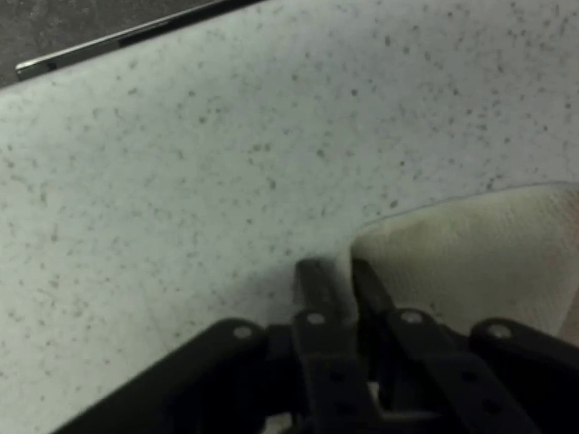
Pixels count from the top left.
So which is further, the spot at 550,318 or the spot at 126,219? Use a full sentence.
Between the spot at 550,318 and the spot at 126,219, the more distant from the lens is the spot at 550,318.

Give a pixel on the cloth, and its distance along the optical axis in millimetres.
480,264, 181 millimetres

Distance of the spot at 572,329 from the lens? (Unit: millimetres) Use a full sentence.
The distance from the camera to the spot at 572,329 is 198 millimetres.

